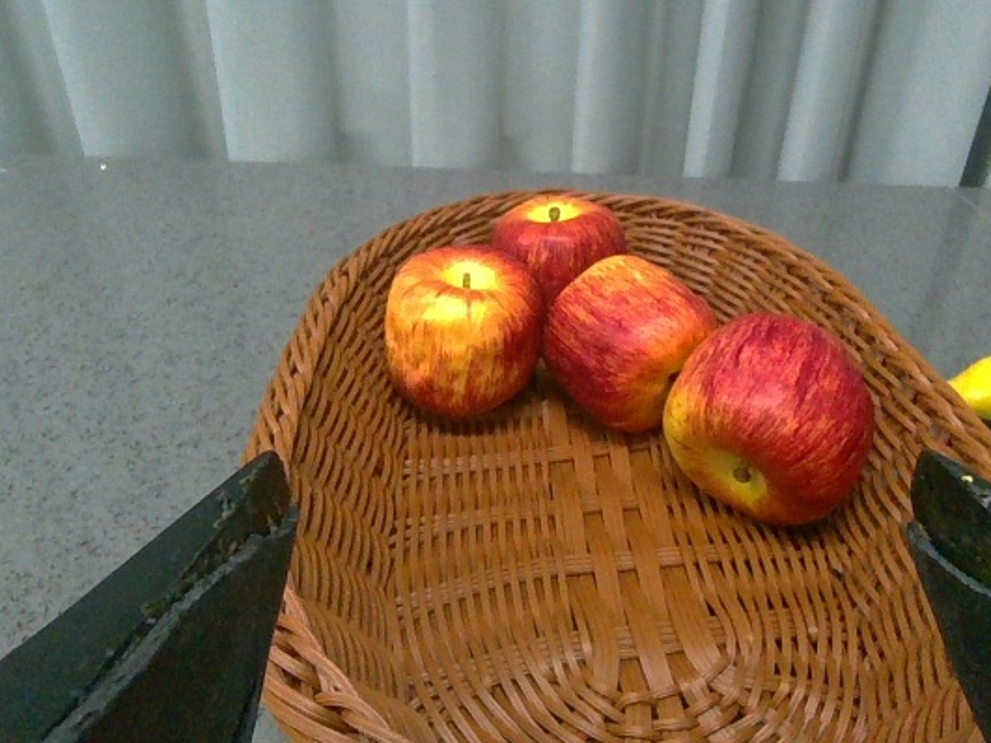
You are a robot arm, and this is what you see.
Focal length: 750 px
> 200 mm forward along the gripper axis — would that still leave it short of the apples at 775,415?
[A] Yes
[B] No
B
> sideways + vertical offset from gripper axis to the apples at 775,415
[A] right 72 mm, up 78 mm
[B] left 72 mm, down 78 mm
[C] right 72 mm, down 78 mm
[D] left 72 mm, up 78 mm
C
